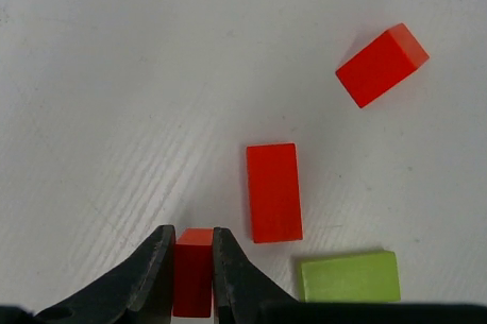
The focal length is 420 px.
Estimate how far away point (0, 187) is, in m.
0.220
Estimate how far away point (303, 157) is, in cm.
22.4
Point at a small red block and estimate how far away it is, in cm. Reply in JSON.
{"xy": [194, 256], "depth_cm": 13.3}
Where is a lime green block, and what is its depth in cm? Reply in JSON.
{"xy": [360, 277], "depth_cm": 21.1}
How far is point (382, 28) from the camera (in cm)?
22.6
